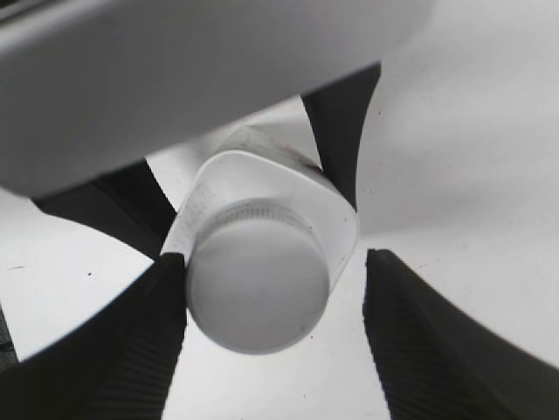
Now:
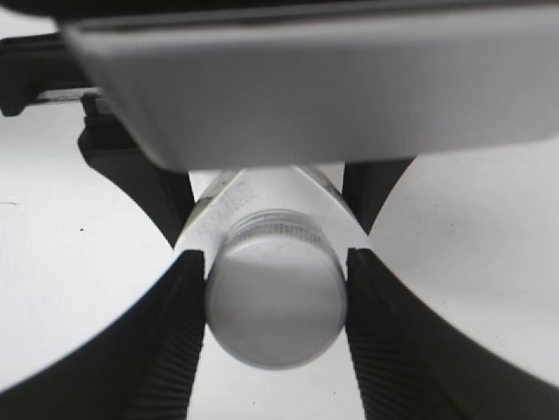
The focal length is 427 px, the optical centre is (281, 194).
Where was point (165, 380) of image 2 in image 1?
on the gripper
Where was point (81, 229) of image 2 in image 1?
[89, 274]
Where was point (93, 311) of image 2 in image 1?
hidden
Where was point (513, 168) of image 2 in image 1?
[496, 88]
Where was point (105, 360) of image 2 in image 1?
on the gripper
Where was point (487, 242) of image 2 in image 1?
[494, 172]
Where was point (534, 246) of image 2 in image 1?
[545, 161]
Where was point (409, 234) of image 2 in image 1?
[410, 187]
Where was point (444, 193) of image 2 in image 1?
[433, 136]
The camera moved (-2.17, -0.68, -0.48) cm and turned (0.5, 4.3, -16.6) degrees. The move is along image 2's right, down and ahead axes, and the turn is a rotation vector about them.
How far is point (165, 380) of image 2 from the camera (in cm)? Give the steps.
Match in image 1: it moves with the camera, so can't triangulate
Estimated depth ~ 8.1 cm
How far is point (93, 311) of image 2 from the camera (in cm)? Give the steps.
Match in image 1: hidden, so can't triangulate
Estimated depth ~ 24.4 cm
